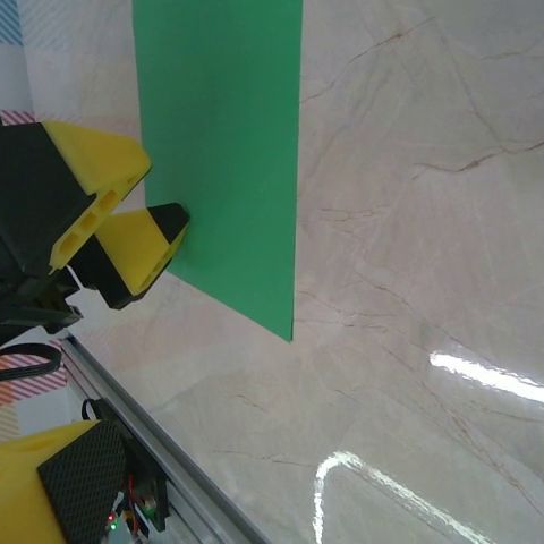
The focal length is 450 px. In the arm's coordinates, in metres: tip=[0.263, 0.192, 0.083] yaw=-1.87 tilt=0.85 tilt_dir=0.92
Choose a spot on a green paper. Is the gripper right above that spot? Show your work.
Green paper: at (218, 61)
Going straight down, the gripper lands at: (508, 350)
Gap right in the image ≈ -0.168 m
Gap up in the image ≈ 0.120 m
Image right, in the arm's axes = (cos(yaw), sin(yaw)) = (cos(-1.87), sin(-1.87)) = (-0.295, -0.956)
Image up, in the arm's axes = (-sin(yaw), cos(yaw)) = (0.956, -0.295)
Move = gap right * image right + gap up * image up = -0.168 * (-0.295, -0.956) + 0.120 * (0.956, -0.295) = (0.164, 0.125) m
Target = tip + move = (0.263, 0.192) + (0.164, 0.125) = (0.427, 0.317) m
Length of the move = sqrt(0.164^2 + 0.125^2) = 0.206 m
Lined up (within 0.02 m)? 0.206 >= 0.02, so no
